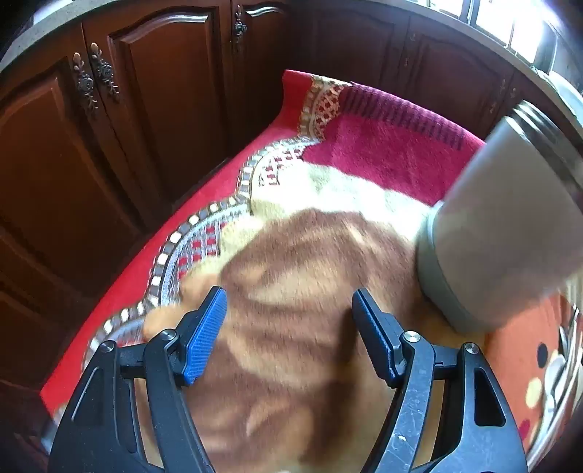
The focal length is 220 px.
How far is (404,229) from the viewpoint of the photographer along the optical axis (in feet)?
0.491

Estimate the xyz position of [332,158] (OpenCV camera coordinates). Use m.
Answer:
(0.040, -0.071, 0.189)

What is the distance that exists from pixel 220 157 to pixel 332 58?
591mm

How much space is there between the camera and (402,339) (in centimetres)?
7.3

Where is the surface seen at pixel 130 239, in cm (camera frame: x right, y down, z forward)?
(-43.6, 0.3, 51.3)

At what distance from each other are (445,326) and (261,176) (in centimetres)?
17.6

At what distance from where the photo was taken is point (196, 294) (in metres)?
0.123

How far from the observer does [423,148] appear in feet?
0.550

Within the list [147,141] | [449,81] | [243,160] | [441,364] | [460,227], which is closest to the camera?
[441,364]

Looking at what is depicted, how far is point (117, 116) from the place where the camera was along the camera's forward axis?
316 mm

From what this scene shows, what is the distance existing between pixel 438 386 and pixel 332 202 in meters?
0.148

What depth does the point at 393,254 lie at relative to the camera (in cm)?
13.8

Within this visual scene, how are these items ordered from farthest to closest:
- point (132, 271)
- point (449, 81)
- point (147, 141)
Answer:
point (449, 81)
point (147, 141)
point (132, 271)

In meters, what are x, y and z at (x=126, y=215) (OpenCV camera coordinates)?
(-0.417, -0.058, 0.470)

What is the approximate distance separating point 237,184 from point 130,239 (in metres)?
0.522

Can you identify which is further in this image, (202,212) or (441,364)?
(202,212)

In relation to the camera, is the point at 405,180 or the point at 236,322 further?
the point at 405,180

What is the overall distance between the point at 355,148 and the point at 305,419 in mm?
210

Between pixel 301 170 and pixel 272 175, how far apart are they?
0.083 ft

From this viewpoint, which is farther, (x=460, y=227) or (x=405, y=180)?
(x=405, y=180)

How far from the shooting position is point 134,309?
114 mm

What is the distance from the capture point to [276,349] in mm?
106

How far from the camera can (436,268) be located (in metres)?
0.112
